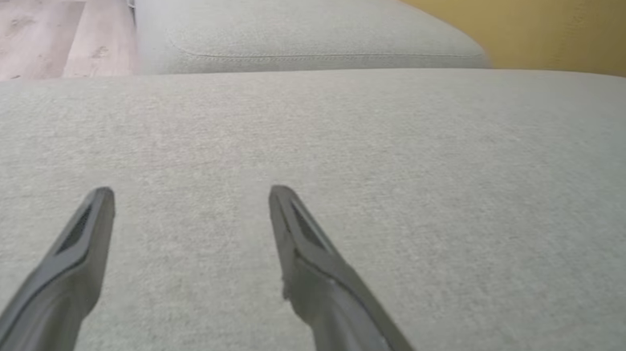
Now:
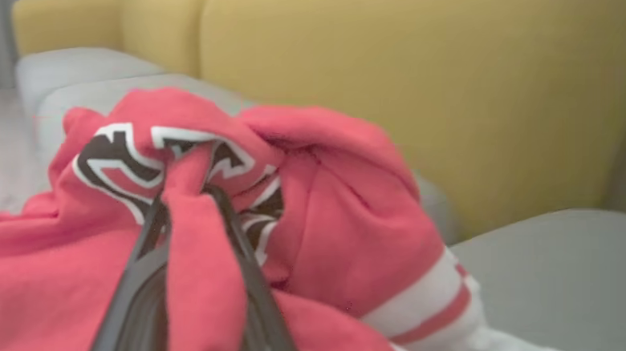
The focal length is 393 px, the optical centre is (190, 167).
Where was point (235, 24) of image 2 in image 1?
out of view
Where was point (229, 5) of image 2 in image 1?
out of view
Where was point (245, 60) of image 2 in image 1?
out of view
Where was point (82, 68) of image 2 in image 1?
out of view
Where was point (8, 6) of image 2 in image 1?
out of view
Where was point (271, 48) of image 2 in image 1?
out of view
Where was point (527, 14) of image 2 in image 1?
out of view
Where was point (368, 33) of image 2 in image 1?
out of view
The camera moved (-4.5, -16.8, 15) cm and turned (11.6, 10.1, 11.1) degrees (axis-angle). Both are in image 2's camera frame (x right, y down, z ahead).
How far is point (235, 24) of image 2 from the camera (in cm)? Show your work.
Same point in image 1: out of view, so can't triangulate
Estimated depth ≈ 121.6 cm
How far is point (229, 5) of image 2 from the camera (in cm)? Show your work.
Same point in image 1: out of view, so can't triangulate
Estimated depth ≈ 124.5 cm
